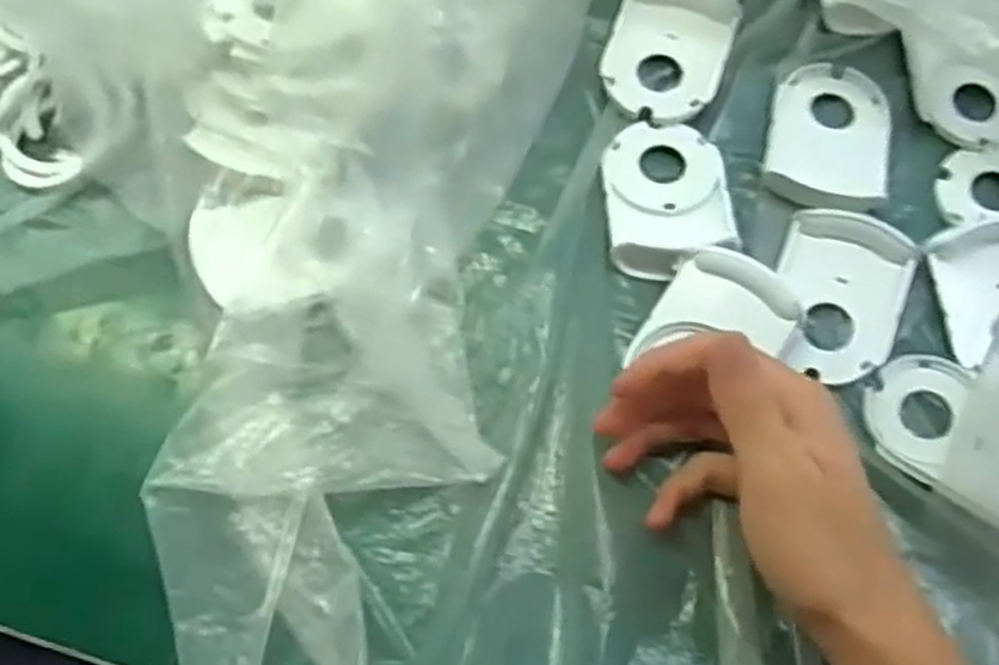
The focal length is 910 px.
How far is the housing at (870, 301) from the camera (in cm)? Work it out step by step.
Edge pixels: (837, 209), (837, 385)
Physical span: about 8.0 cm
Span in the image = 385 - 209 = 176 px
Depth = focal length * physical span / span in the image = 910 * 8.0 / 176 = 41.4 cm
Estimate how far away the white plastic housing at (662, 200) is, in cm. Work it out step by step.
Edge pixels: (668, 125), (668, 280)
Physical span: about 7.2 cm
Span in the image = 280 - 125 = 155 px
Depth = focal length * physical span / span in the image = 910 * 7.2 / 155 = 42.3 cm
